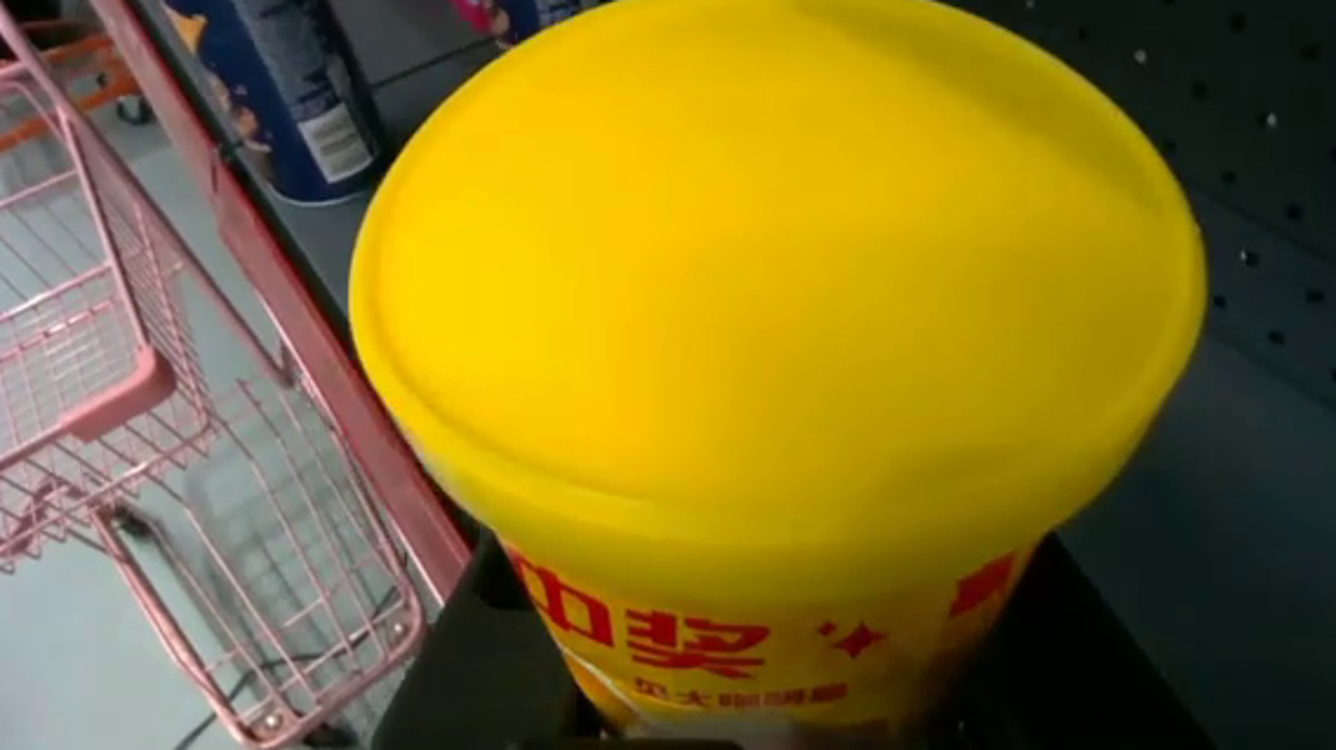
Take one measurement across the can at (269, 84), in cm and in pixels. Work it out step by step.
Real size ≈ 6.1 cm
Edge pixels: (222, 108), (346, 46)
Size in the image = √((346 − 222)² + (108 − 46)²) = 139 px
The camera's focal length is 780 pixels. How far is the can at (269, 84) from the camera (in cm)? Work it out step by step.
Distance = focal length × real size ÷ size in the image = 780 × 6.1 ÷ 139 = 34.2 cm
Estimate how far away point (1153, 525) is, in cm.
27.7
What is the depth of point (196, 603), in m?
1.221
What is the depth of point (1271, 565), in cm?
26.3
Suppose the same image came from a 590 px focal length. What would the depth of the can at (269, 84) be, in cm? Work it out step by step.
Distance = focal length × real size ÷ size in the image = 590 × 6.1 ÷ 139 = 25.9 cm
